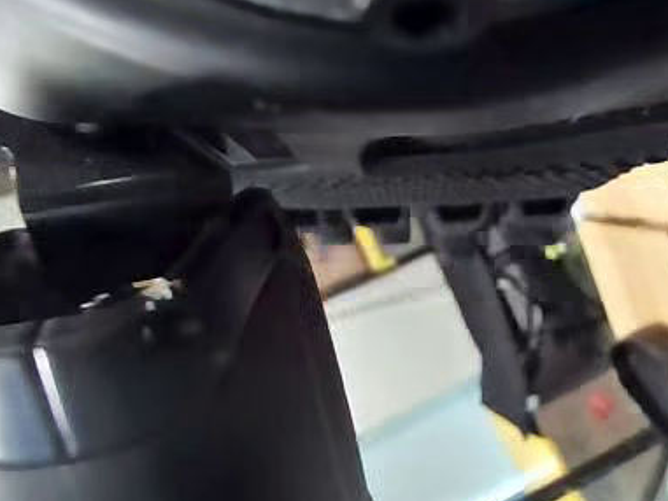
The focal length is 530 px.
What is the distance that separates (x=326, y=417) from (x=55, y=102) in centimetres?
5.9

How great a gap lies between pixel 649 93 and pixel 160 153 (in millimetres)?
64

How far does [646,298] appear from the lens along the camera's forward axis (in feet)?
1.774

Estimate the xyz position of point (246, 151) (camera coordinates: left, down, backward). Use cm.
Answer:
(1.3, -1.4, -7.9)

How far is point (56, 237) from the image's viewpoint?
0.078 metres

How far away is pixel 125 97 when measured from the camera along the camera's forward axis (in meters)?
0.066

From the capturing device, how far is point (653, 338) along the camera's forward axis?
1.691ft

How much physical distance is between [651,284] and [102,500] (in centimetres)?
57.9

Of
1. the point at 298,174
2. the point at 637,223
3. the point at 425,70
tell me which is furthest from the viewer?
the point at 637,223

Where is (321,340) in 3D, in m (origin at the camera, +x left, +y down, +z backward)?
(0.002, 0.016, -0.091)

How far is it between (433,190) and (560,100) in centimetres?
3.8

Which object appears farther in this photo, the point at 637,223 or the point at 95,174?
the point at 637,223

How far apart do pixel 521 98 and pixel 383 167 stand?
30 mm

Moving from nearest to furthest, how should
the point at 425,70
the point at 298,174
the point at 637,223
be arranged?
the point at 425,70
the point at 298,174
the point at 637,223

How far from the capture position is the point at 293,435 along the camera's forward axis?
7.7cm

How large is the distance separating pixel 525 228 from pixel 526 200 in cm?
1.4

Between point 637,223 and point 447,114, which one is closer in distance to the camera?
point 447,114

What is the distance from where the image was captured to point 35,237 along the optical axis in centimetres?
7.6

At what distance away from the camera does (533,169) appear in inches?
3.53

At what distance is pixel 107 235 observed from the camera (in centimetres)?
8.0

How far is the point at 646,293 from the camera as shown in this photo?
53.6cm

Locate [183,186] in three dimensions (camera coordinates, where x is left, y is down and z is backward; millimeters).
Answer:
(21, -9, -76)
